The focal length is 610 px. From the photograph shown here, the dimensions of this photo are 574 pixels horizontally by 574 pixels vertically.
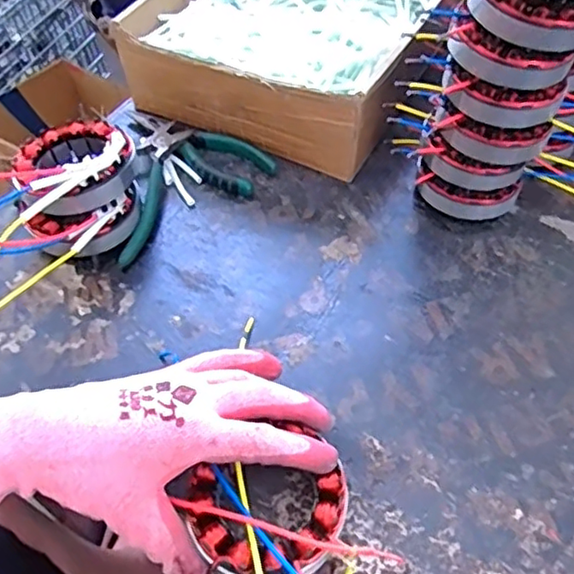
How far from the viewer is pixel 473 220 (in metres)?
0.502

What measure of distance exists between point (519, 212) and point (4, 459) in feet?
1.369

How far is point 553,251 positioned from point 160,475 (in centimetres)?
34.6

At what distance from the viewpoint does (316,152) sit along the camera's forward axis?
524mm

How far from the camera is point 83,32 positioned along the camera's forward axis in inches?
50.52

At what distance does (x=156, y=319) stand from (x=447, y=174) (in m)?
0.249

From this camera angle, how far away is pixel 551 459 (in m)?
0.378

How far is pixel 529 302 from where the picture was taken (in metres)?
0.451

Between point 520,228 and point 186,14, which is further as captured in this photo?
point 186,14

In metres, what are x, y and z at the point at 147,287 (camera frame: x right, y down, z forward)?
(-0.104, -0.001, 0.468)

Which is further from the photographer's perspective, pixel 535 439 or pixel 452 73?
pixel 452 73

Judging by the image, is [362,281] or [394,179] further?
[394,179]

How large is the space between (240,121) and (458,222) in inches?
8.20

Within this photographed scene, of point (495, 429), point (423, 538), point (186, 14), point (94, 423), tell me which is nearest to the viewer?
point (94, 423)

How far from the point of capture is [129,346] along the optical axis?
437 mm

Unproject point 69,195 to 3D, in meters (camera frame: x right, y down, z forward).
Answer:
(-0.150, -0.064, 0.431)

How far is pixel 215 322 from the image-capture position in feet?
1.472

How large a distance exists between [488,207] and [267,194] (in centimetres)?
18.7

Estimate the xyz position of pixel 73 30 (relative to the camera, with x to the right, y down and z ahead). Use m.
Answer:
(-0.437, -0.526, 1.256)

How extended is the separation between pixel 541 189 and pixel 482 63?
169 mm

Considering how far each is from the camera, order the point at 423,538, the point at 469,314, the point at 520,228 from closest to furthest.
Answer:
the point at 423,538 < the point at 469,314 < the point at 520,228

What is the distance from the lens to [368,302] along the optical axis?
0.456 meters

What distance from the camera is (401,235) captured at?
49.6cm
